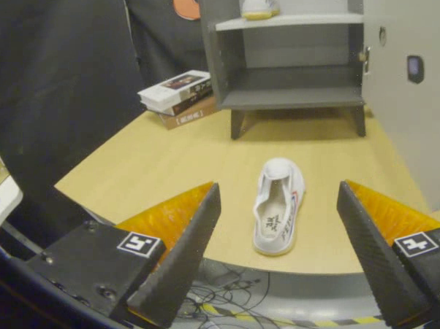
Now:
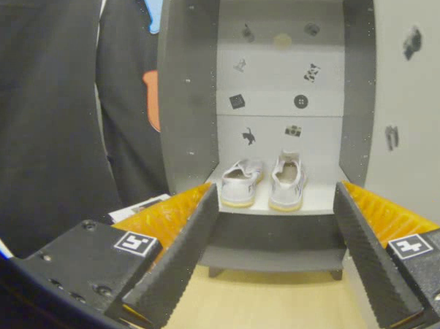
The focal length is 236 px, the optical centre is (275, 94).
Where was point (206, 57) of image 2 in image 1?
out of view
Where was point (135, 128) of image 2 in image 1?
[163, 21]
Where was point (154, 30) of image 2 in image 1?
out of view
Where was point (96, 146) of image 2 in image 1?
[127, 47]
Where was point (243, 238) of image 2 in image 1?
[267, 81]
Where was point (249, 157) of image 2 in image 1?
[268, 11]
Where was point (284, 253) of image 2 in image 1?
[305, 88]
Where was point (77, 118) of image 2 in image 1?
[108, 24]
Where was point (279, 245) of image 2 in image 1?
[300, 83]
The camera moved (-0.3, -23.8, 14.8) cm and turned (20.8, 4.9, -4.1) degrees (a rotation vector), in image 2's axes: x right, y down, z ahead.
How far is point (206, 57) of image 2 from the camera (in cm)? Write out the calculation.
Same point in image 1: out of view, so can't triangulate
Estimated depth ~ 55.2 cm
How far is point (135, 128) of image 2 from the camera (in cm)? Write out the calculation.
Same point in image 1: (163, 21)
Lens distortion: too large to triangulate
Estimated depth ~ 85.5 cm
